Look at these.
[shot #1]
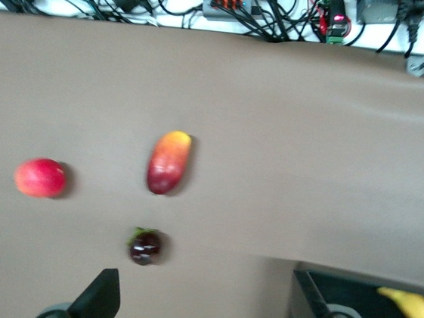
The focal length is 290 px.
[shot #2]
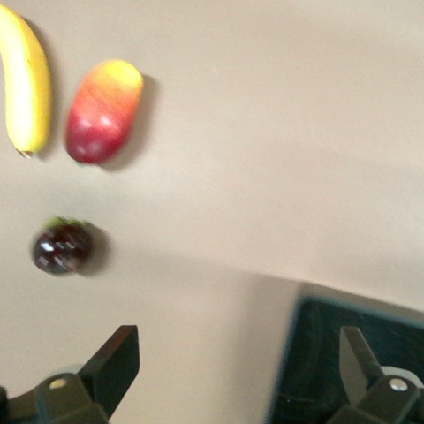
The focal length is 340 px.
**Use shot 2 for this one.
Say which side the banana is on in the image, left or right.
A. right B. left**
B

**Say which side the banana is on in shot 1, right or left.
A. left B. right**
B

